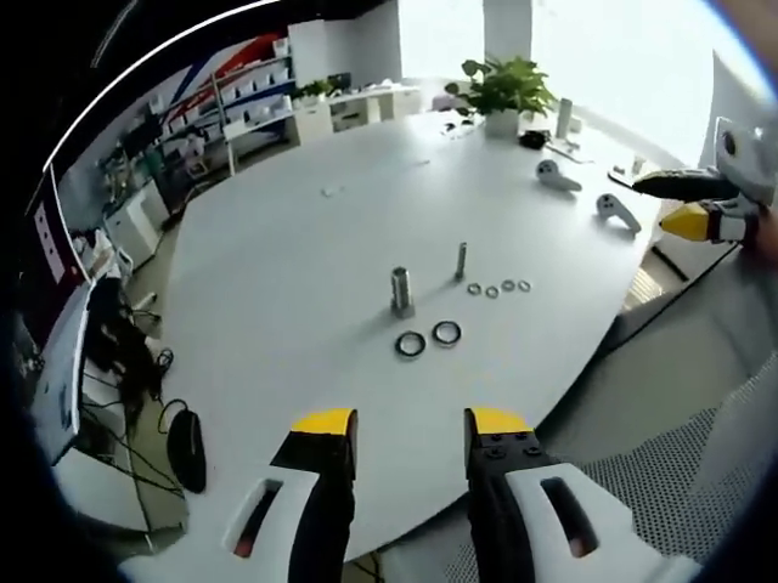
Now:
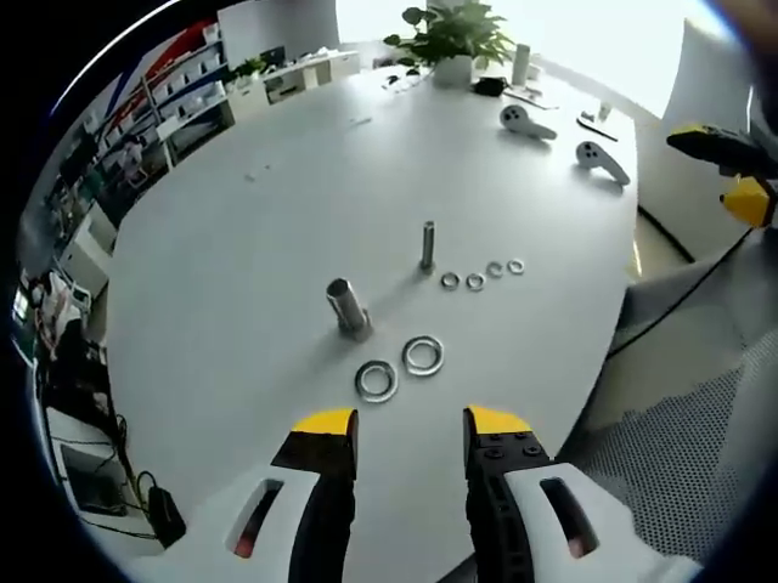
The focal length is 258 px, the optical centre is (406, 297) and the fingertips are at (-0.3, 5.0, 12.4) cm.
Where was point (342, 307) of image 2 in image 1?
[400, 285]
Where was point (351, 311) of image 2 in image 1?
[405, 291]
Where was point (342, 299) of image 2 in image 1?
[401, 279]
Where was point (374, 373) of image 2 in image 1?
[411, 339]
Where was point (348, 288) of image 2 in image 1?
[405, 274]
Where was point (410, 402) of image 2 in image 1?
[434, 363]
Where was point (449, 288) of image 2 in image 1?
[472, 293]
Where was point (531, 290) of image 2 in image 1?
[534, 305]
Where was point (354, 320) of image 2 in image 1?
[405, 298]
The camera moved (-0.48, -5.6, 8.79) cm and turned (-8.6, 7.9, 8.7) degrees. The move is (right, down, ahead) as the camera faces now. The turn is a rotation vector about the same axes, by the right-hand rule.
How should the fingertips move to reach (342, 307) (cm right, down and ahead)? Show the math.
In image 1: (400, 285)
Lens distortion: small
With the camera's turn undone = (400, 285) rotated by (8.6, -7.9, -8.7) degrees = (359, 249)
Disparity in y = 249 - 307 = -58 px
Pixels from centre = 249 - 297 = -48 px
Depth = (focal length * move down - pixels from centre * move ahead) / disparity = (258 * (-5.6) - (-48) * 8.79) / (-58) = (-1444.8 - (-421.92)) / (-58) = -1022.88 / (-58) = 17.6 cm
Right of the camera ≈ -4.5 cm
Down from the camera ≈ 0.8 cm
Offset = (right, down, depth) - fingertips = (-4.5, 0.8, 17.6) - (-0.3, 5.0, 12.4) = (-4.2, -4.2, 5.2) cm
Would the fingertips close on that exact spot? no
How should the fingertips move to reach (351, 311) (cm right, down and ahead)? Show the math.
In image 1: (405, 291)
Lens distortion: small
With the camera's turn undone = (405, 291) rotated by (8.6, -7.9, -8.7) degrees = (365, 255)
Disparity in y = 255 - 311 = -56 px
Pixels from centre = 255 - 297 = -42 px
Depth = (focal length * move down - pixels from centre * move ahead) / disparity = (258 * (-5.6) - (-42) * 8.79) / (-56) = (-1444.8 - (-369.18)) / (-56) = -1075.62 / (-56) = 19.2 cm
Right of the camera = (x - centre x) * depth / focal length = (351 - 406) * 19.2 / 258 = -4.1 cm
Down from the camera = (y - centre y) * depth / focal length = (311 - 297) * 19.2 / 258 = 1.0 cm
Offset = (right, down, depth) - fingertips = (-4.1, 1.0, 19.2) - (-0.3, 5.0, 12.4) = (-3.8, -4.0, 6.8) cm
Would the fingertips close on that exact spot? no
